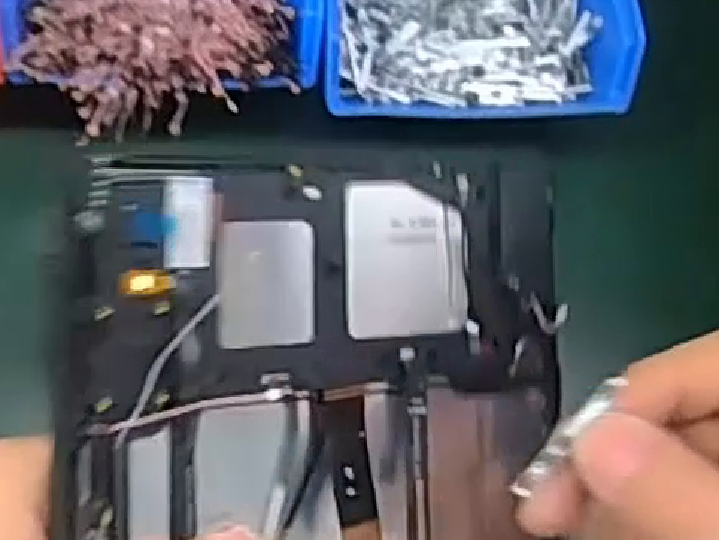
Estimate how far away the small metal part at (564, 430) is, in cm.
23.7
